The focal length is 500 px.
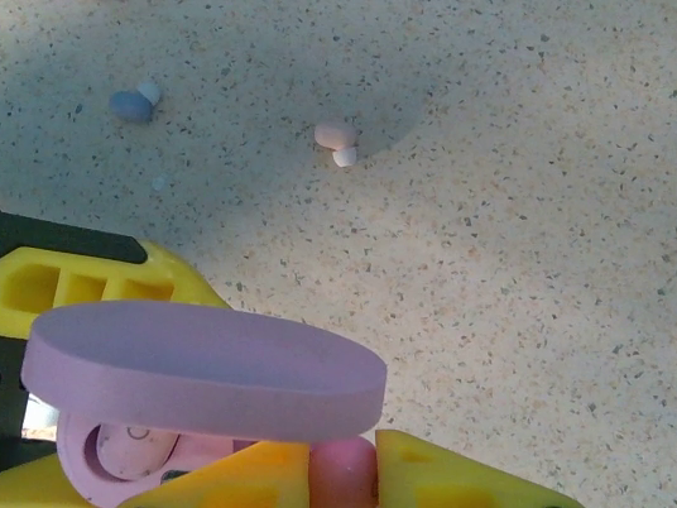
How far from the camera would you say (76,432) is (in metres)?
0.097

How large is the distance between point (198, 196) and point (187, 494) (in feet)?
0.718

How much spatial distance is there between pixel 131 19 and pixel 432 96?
174 mm

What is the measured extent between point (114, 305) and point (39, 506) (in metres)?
0.049

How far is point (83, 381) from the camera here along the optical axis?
6.4 centimetres

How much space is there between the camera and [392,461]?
7.5 centimetres

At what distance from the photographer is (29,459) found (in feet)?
0.443

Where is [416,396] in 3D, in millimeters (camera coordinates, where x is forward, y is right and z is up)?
(250, 40, -73)

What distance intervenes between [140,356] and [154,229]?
21.4 centimetres

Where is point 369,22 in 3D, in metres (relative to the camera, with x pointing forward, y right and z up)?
(0.271, 0.017, 0.125)

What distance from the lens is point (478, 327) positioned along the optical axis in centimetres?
25.1

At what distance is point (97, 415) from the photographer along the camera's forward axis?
0.064 meters

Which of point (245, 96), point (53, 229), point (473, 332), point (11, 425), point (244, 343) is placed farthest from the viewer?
point (245, 96)

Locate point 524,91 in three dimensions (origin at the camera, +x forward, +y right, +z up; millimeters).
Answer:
(262, 98, 85)

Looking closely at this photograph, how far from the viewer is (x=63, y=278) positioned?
0.348 ft

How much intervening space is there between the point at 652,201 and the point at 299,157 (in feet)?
0.600

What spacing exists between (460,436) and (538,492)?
0.194 metres

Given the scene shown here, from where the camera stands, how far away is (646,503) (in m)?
0.238

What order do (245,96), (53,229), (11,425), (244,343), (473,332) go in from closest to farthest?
(244,343)
(53,229)
(11,425)
(473,332)
(245,96)

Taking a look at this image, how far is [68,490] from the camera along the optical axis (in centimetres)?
10.6

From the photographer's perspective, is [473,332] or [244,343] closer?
[244,343]

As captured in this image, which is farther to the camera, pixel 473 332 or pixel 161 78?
pixel 161 78

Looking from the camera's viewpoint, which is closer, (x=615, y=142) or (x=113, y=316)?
(x=113, y=316)
